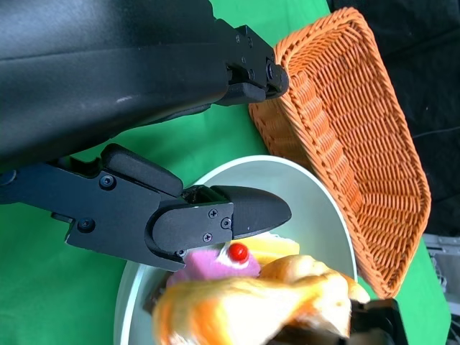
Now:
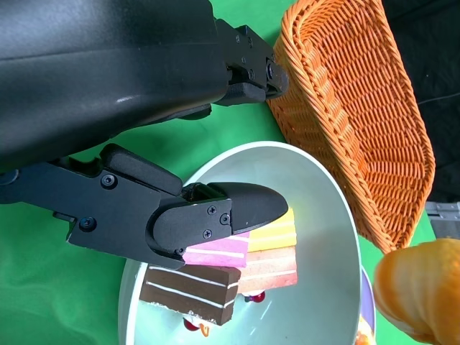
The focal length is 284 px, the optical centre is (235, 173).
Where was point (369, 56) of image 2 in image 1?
[363, 89]
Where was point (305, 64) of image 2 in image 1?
[293, 96]
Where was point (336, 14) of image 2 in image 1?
[330, 48]
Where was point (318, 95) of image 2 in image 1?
[306, 128]
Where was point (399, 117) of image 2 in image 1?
[394, 150]
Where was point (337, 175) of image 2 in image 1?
hidden
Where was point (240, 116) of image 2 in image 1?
[230, 143]
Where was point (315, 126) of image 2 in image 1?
[304, 158]
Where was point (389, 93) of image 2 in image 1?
[384, 125]
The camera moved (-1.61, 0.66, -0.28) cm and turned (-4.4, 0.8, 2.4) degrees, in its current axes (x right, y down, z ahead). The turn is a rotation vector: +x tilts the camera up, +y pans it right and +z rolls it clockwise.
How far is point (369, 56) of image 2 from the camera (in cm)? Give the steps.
Match in image 1: (363, 89)
Lens distortion: small
With the camera's turn undone = (363, 89) rotated by (4.4, -0.8, -2.4) degrees = (357, 60)
Parallax in x = 357 − 369 = -12 px
Pixels from centre = 357 − 235 = 122 px
Depth = (focal length × move right − pixels from centre × move ahead) / parallax = (284 × (-1.61) − 122 × (-0.28)) / (-12) = (-457.24 − (-34.16)) / (-12) = -423.08 / (-12) = 35.3 cm
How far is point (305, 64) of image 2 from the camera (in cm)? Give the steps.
Match in image 1: (293, 96)
Lens distortion: small
With the camera's turn undone = (293, 96) rotated by (4.4, -0.8, -2.4) degrees = (286, 70)
Parallax in x = 286 − 305 = -19 px
Pixels from centre = 286 − 235 = 51 px
Depth = (focal length × move right − pixels from centre × move ahead) / parallax = (284 × (-1.61) − 51 × (-0.28)) / (-19) = (-457.24 − (-14.28)) / (-19) = -442.96 / (-19) = 23.3 cm
